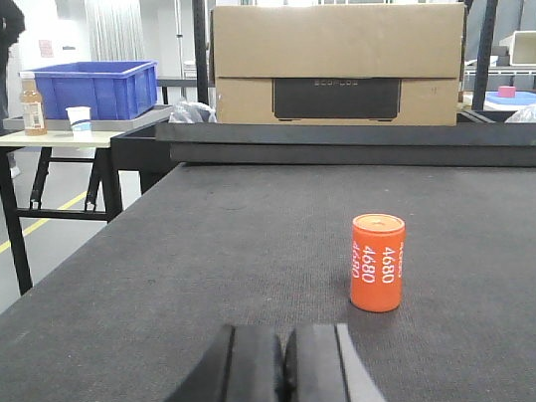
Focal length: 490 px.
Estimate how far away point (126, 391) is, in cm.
34.5
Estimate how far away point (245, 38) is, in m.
0.907
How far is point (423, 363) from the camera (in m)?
0.366
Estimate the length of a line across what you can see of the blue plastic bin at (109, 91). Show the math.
Physical size ~ 40.1 cm
Endpoints: (40, 91), (156, 91)
Size in the image = 156 - 40 = 116 px
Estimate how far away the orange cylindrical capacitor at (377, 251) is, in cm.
43.4
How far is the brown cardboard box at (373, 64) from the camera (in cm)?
90.2
